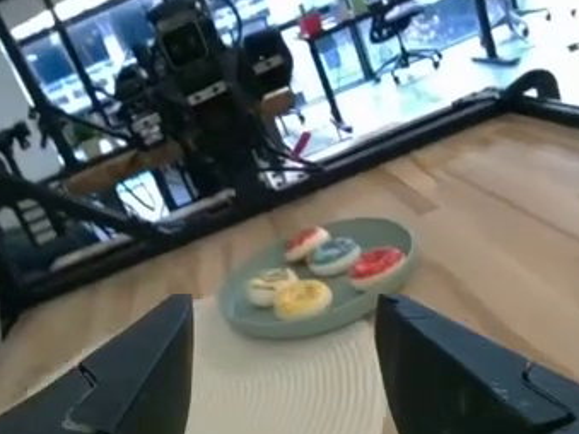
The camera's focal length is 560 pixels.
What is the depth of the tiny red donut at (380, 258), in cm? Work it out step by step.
Physical size ≈ 4.6 cm
Edge pixels: (348, 274), (399, 249)
Size in the image = √((399 − 348)² + (274 − 249)²) = 57 px
Distance from the camera = focal length × physical size ÷ size in the image = 560 × 4.6 ÷ 57 = 45.2 cm
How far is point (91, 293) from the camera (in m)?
0.746
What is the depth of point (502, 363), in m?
0.076
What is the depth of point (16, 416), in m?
0.061
